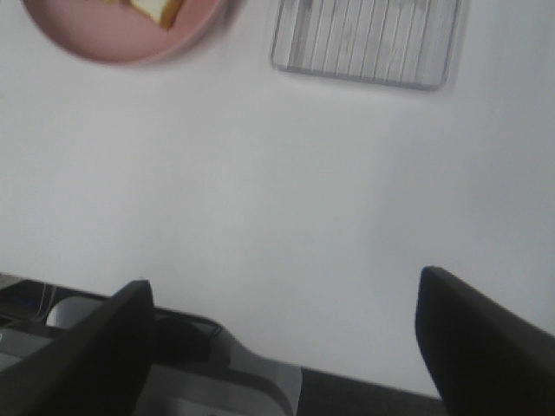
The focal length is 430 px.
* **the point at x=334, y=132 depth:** 14.7 inches
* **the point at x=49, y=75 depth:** 16.4 inches
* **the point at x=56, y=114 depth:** 16.4 inches
